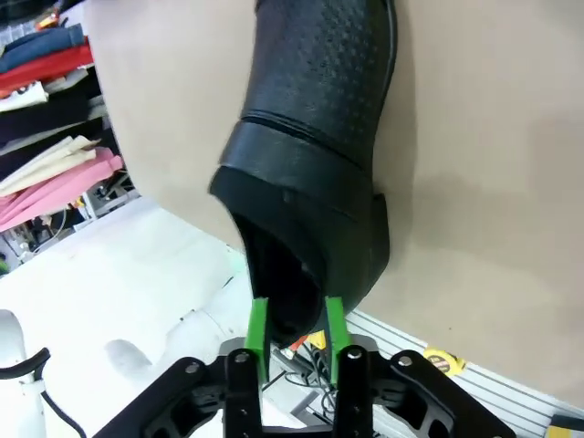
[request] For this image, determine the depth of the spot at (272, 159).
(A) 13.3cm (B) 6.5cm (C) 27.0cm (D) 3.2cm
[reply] (A)
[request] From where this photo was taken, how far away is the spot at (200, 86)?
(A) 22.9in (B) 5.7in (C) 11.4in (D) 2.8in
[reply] (C)
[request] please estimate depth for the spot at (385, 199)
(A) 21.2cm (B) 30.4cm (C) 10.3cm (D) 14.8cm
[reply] (A)
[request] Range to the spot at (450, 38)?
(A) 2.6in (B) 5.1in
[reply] (B)
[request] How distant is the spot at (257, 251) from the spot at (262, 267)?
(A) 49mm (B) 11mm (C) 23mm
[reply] (B)
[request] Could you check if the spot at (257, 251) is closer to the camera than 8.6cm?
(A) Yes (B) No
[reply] (B)
